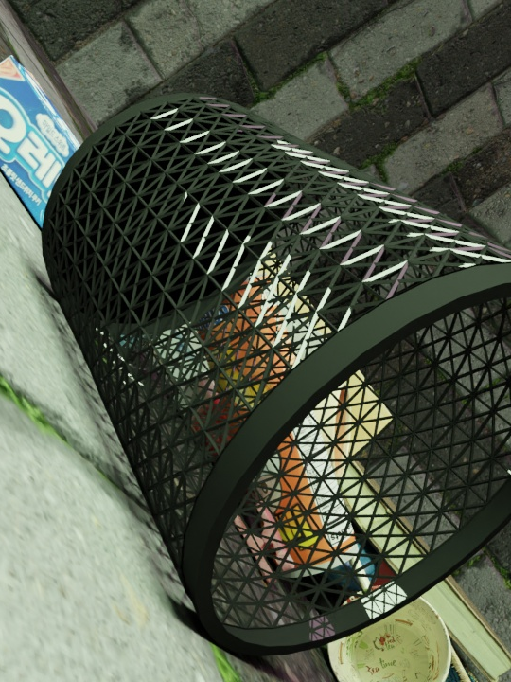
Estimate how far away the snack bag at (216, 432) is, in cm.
70.2
